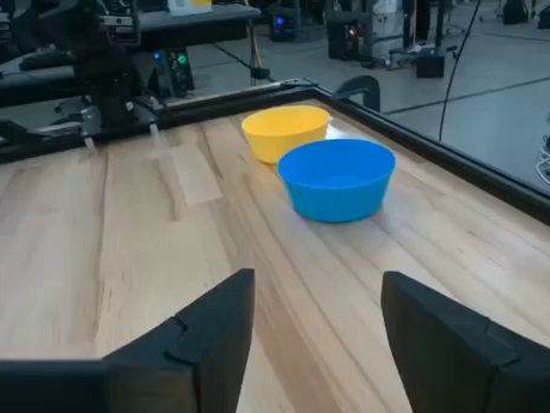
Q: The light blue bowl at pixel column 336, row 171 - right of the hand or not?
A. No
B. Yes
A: B.
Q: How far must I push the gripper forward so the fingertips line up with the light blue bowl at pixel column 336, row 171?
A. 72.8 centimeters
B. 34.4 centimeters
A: B.
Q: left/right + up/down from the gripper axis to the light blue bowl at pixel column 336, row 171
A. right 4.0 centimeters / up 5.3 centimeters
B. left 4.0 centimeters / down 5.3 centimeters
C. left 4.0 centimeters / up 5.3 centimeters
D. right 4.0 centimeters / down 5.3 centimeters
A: D.
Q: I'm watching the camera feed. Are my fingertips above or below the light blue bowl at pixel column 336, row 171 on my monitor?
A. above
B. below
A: B.
